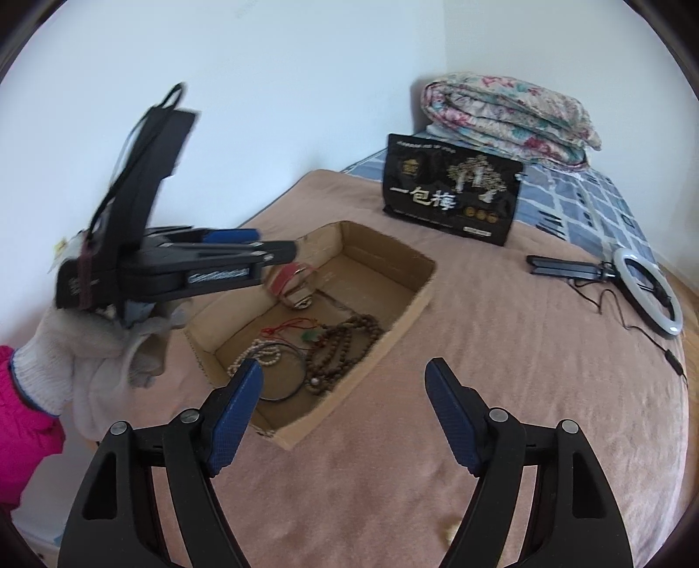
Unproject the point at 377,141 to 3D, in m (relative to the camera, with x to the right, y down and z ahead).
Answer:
(0.113, -0.499, 0.800)

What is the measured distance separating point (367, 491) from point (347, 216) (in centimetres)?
43.1

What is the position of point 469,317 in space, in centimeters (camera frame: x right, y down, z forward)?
(15.7, 3.4, 31.1)

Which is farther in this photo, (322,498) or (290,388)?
(290,388)

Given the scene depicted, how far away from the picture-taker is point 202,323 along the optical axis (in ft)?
0.907

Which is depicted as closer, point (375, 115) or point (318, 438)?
point (318, 438)

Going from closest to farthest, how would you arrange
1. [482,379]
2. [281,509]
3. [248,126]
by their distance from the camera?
[281,509]
[482,379]
[248,126]

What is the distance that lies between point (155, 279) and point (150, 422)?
0.262 metres

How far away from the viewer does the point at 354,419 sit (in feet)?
0.789

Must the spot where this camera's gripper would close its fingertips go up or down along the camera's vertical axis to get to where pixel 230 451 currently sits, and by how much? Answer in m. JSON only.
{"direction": "down", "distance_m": 0.017}

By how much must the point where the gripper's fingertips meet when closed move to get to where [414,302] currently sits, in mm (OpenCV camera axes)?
(68, -25, 127)

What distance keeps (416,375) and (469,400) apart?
0.646 ft

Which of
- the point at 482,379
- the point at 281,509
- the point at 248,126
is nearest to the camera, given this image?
the point at 281,509

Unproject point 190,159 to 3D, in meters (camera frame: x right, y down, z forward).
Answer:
(-0.261, -0.223, 0.364)

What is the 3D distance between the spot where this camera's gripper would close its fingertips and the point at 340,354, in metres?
0.159

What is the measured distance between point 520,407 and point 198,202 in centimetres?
56.4

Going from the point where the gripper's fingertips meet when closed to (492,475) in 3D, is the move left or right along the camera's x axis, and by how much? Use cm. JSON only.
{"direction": "right", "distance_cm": 3.6}

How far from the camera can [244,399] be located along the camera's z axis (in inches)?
3.52

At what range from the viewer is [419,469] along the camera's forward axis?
0.651ft

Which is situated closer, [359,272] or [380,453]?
[380,453]

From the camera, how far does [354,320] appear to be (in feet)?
1.010

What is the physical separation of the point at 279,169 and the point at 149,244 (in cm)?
48.6

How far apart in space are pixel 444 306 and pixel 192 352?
33.4 centimetres

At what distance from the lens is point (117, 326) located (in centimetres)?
11.8

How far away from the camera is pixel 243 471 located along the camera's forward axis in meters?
0.207

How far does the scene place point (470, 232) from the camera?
0.414 m

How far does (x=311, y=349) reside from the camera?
29.2cm
